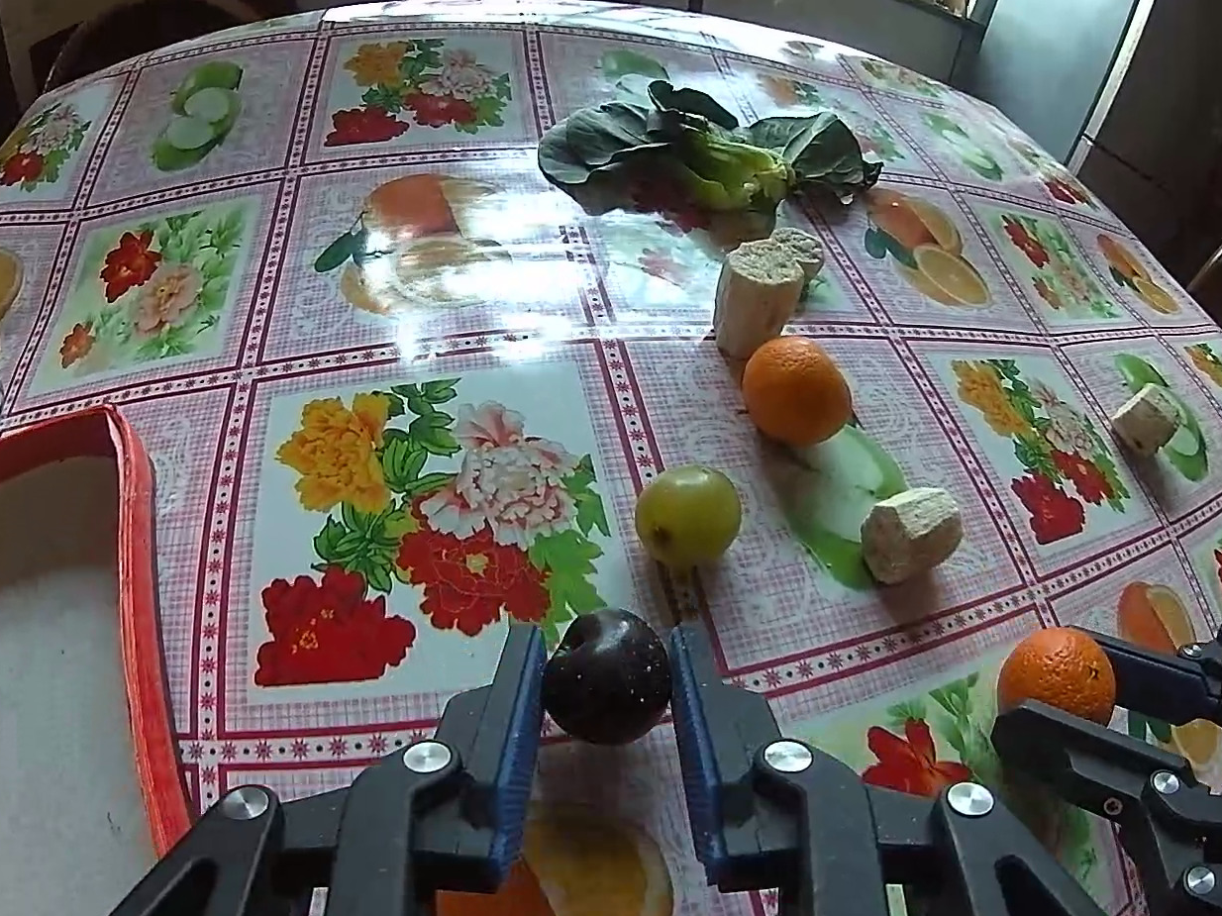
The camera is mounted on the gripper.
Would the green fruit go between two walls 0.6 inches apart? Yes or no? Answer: No
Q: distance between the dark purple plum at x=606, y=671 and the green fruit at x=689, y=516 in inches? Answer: Approximately 1.8 inches
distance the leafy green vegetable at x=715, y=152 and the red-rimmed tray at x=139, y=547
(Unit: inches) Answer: Approximately 10.3 inches
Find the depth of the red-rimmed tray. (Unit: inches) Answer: Approximately 4.4 inches
